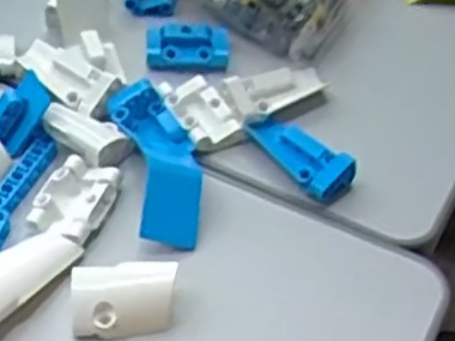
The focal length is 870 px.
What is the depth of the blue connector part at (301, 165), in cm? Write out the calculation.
Edges: (245, 128), (351, 186)
Real size ≈ 6.8 cm
Size in the image = √((351 - 245)² + (186 - 128)²) = 121 px
Depth = focal length · real size / size in the image = 870 · 6.8 / 121 = 48.9 cm
